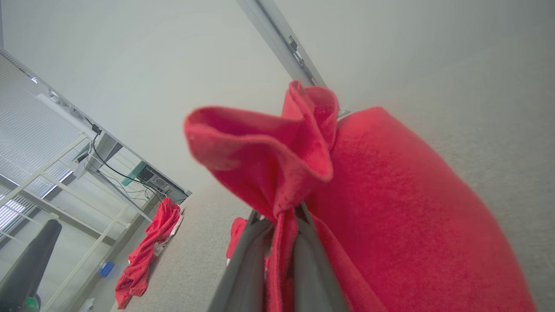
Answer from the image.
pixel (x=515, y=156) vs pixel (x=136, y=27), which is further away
pixel (x=136, y=27)
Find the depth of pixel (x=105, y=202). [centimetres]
214.3 cm
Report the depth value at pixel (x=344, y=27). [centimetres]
51.1 cm
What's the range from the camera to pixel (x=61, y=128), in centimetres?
197.4 cm
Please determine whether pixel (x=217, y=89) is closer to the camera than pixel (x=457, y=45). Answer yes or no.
no
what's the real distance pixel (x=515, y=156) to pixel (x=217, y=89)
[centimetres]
74.0 cm
